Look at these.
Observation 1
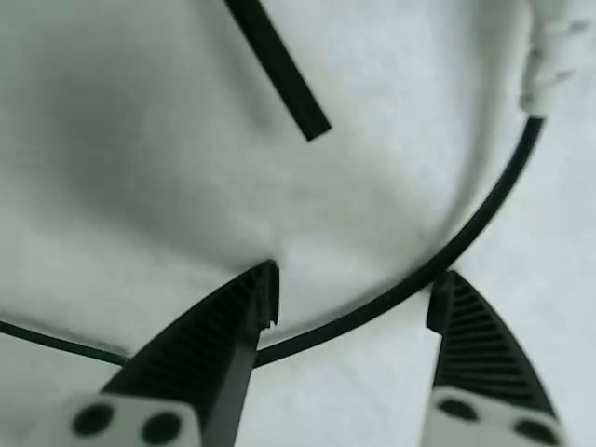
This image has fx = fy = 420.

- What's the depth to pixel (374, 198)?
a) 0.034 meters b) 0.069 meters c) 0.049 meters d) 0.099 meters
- d
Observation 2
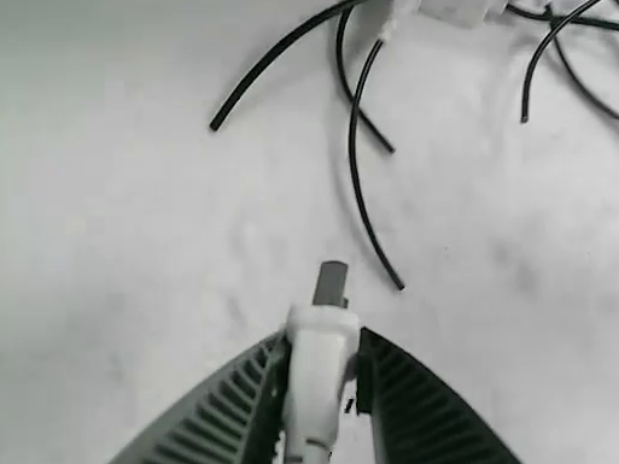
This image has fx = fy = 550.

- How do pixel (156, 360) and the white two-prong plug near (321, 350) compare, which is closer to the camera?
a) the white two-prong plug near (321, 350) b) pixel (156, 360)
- a
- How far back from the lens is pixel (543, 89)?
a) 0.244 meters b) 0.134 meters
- a
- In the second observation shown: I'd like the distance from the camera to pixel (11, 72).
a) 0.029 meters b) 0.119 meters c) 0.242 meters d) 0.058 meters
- c
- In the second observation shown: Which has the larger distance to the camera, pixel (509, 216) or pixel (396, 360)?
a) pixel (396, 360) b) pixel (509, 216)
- b
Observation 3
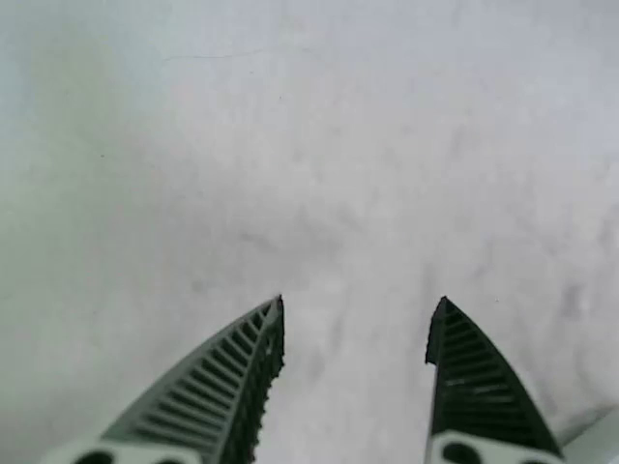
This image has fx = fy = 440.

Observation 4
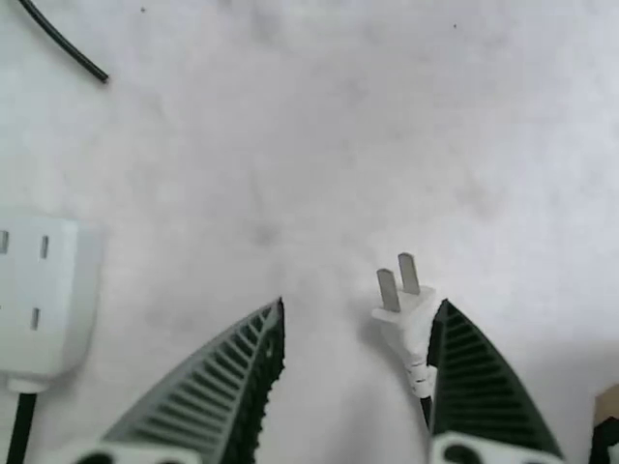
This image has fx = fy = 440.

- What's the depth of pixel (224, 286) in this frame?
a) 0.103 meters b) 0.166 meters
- b
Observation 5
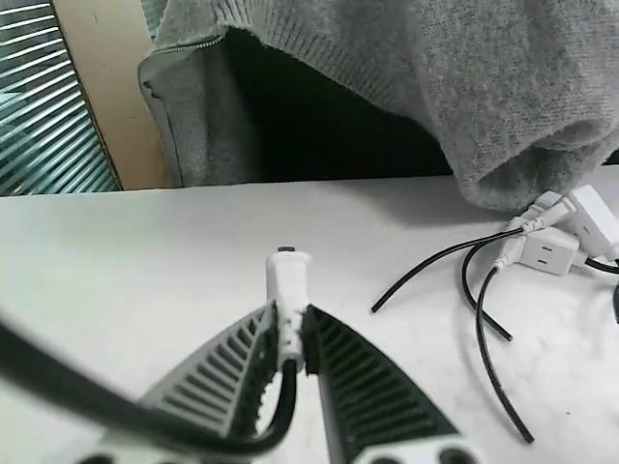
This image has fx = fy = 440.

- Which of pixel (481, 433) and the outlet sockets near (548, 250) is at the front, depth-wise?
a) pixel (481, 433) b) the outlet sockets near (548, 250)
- a
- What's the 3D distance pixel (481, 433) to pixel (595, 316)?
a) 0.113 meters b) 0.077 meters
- a
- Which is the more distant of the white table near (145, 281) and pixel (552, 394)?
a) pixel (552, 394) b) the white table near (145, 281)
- b
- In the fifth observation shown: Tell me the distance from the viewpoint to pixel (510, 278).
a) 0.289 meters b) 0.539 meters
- a
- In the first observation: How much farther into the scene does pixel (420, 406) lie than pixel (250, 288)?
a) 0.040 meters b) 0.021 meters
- a
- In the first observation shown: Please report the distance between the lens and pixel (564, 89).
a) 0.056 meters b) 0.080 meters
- b
